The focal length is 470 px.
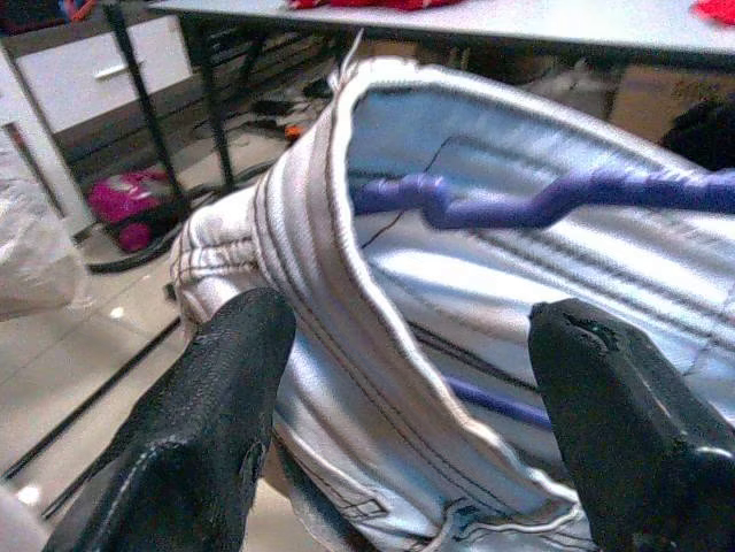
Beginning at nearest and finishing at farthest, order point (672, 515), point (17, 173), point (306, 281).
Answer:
point (672, 515)
point (306, 281)
point (17, 173)

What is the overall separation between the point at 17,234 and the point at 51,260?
66mm

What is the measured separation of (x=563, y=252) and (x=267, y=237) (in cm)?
7.6

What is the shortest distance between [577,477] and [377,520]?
0.240 feet

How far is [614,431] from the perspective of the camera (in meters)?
0.069

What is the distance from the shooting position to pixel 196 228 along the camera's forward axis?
13.7 centimetres

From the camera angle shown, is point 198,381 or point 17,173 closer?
point 198,381

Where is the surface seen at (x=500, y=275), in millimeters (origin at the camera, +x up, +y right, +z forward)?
(0, 33, 119)

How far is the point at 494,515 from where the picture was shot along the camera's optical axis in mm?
128

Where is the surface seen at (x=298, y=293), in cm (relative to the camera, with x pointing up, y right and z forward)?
(-0.4, -1.7, 10.8)

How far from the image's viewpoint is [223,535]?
6.6 cm

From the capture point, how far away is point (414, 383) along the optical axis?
103 mm

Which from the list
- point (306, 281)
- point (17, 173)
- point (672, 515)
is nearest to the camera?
point (672, 515)

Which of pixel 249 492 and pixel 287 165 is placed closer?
pixel 249 492

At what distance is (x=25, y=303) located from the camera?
0.695 meters

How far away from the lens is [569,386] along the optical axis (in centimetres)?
8.4

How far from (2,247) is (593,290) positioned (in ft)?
2.469

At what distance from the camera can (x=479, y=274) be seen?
0.119m

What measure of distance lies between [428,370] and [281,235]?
4.4 centimetres

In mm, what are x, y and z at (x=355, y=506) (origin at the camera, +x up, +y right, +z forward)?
(-66, -4, 133)

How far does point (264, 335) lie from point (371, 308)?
0.077 ft

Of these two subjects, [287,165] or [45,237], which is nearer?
[287,165]

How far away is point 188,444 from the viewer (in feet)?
0.187
